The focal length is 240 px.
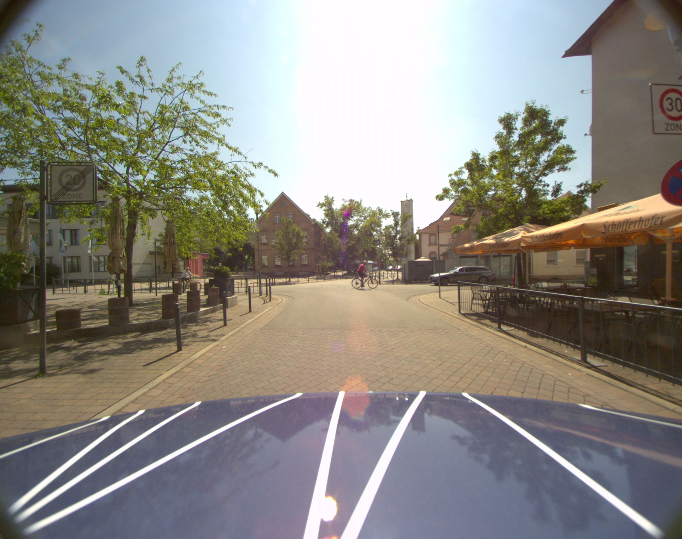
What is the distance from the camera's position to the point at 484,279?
18110mm

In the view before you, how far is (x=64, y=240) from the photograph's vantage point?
26.6m

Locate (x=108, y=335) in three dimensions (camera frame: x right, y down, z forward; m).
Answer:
(-5.23, 1.41, 5.35)

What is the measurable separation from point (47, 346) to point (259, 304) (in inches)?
233

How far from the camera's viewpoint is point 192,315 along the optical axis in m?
6.99

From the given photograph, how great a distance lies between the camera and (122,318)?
553cm

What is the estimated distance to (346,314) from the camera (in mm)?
8100

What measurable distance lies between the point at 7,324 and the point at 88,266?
34.2m

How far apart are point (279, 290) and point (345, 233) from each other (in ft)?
94.5

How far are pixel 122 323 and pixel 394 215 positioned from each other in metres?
25.7

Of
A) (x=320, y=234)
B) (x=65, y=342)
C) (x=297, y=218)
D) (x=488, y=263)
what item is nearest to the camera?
(x=65, y=342)

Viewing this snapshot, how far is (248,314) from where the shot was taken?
8.45m

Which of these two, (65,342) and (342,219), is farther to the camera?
(342,219)

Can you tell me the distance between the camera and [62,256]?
2901cm

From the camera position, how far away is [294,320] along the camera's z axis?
7522 millimetres

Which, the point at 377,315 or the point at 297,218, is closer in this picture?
the point at 377,315

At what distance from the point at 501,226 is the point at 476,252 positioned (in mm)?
4075

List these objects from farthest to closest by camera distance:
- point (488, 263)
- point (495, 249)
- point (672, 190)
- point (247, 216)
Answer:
1. point (488, 263)
2. point (247, 216)
3. point (495, 249)
4. point (672, 190)

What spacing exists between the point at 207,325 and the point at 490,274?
61.6 feet

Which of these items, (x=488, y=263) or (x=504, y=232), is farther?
(x=488, y=263)

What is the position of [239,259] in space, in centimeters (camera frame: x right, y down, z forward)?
(-2547, -299, 5902)

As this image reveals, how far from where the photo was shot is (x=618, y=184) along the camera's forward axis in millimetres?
10352

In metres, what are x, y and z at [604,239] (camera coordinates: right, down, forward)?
(4.24, -0.53, 3.87)
